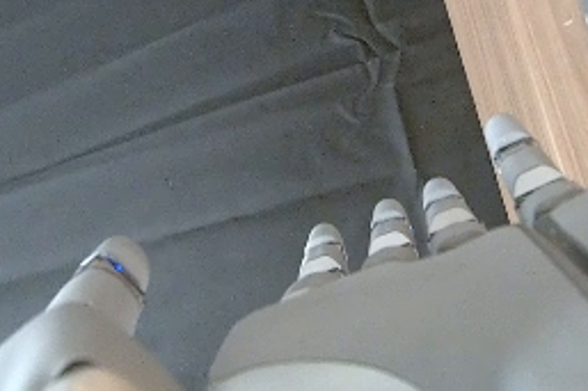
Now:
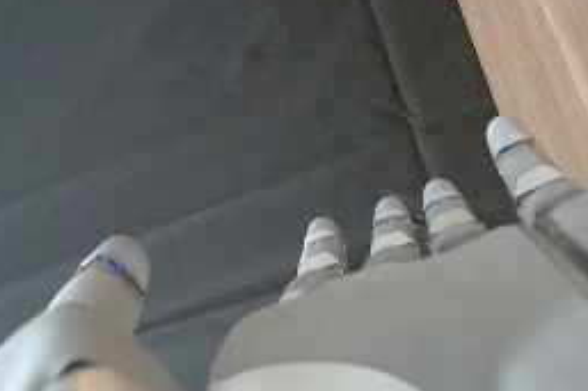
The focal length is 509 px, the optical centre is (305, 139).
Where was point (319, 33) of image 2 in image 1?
out of view
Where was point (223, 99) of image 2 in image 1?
out of view
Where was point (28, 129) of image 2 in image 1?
out of view
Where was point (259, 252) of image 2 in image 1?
[216, 71]
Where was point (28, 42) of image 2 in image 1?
out of view
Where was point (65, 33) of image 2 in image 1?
out of view
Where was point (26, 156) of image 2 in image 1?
out of view
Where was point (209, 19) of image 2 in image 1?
out of view
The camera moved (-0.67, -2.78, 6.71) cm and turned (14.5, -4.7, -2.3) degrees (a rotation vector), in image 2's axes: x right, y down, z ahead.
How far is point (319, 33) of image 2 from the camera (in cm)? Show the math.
In image 1: out of view, so can't triangulate
Depth ≈ 54.8 cm
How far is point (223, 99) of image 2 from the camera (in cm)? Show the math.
In image 1: out of view, so can't triangulate
Depth ≈ 54.3 cm
